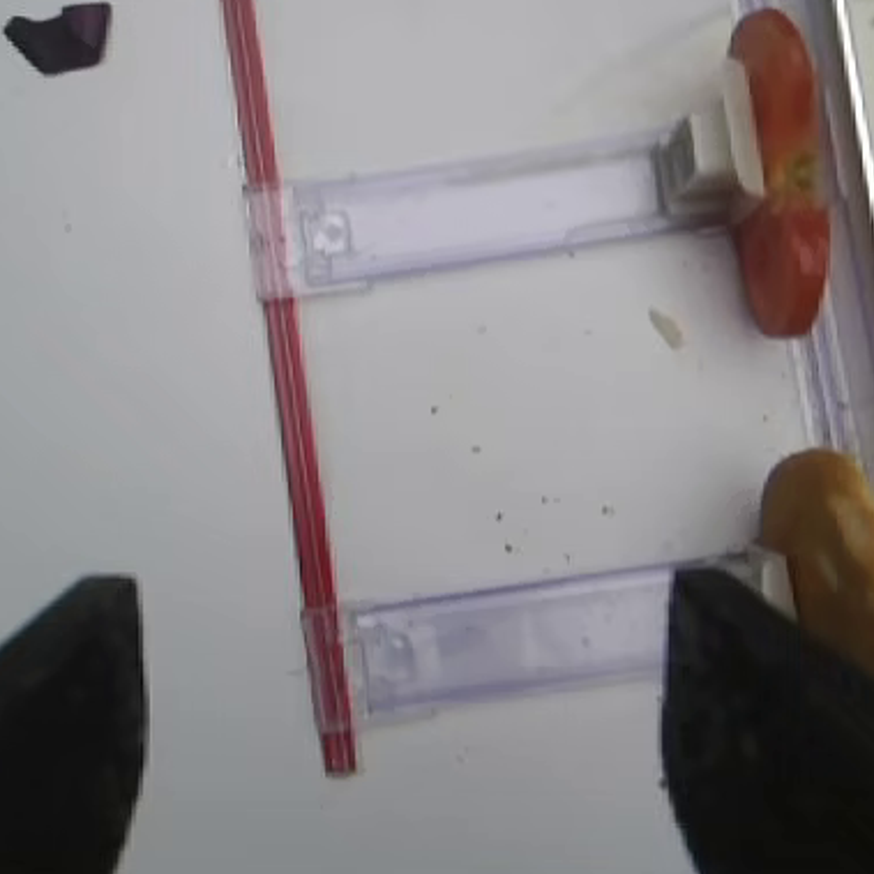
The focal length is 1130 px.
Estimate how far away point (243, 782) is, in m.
0.360
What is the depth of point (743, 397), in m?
0.358
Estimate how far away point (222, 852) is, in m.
0.359
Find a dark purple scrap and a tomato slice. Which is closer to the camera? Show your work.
Dark purple scrap: pixel (63, 42), depth ≈ 37.9 cm
Tomato slice: pixel (780, 238), depth ≈ 31.0 cm
Compare the depths: 31.0 < 37.9
Closer: tomato slice
